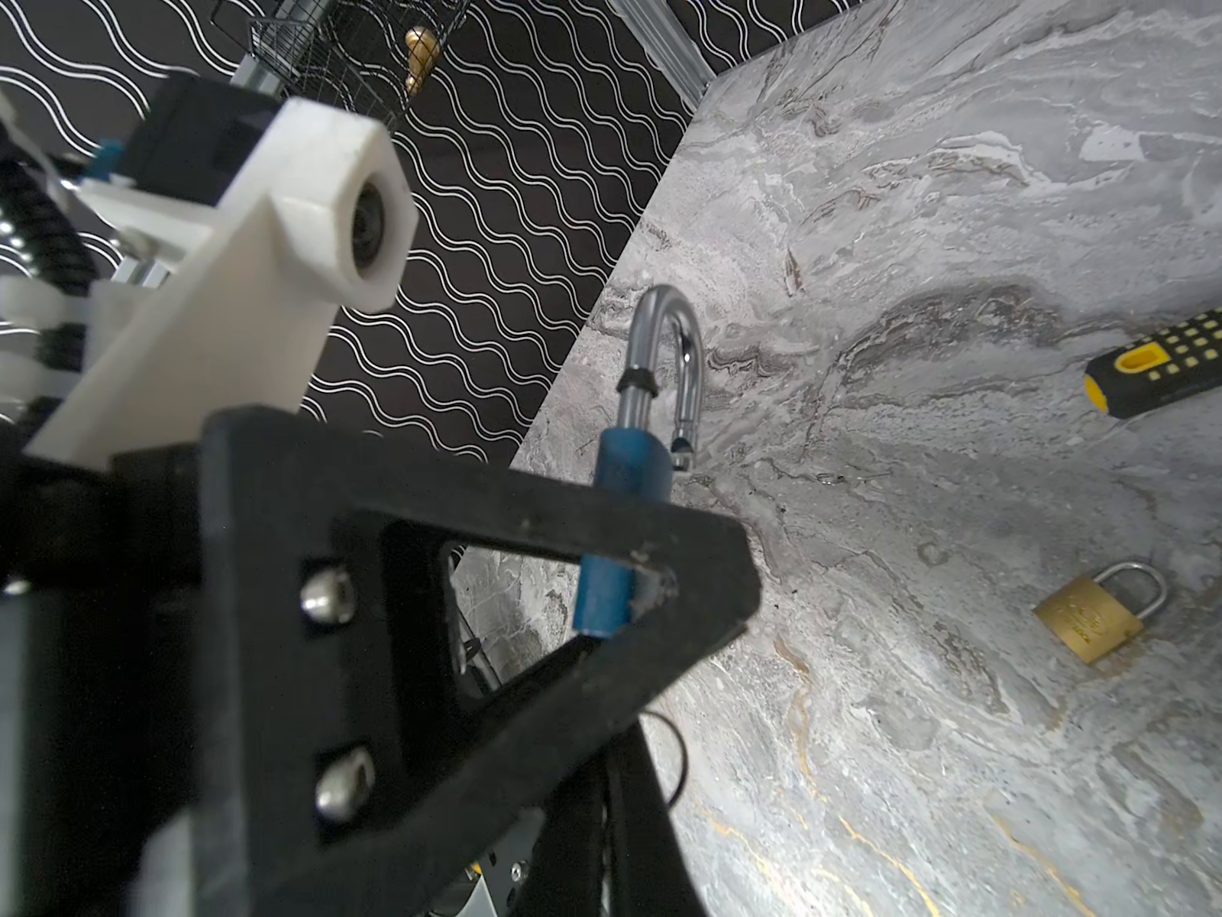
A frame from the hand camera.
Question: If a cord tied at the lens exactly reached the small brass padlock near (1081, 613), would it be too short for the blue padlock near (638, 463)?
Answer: No.

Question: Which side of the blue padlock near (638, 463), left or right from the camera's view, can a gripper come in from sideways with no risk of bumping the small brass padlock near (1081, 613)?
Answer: Left.

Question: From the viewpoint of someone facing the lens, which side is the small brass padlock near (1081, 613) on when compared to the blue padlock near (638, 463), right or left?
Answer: Left.

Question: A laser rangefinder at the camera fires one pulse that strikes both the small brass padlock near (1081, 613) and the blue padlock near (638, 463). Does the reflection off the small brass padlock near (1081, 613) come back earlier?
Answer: No.

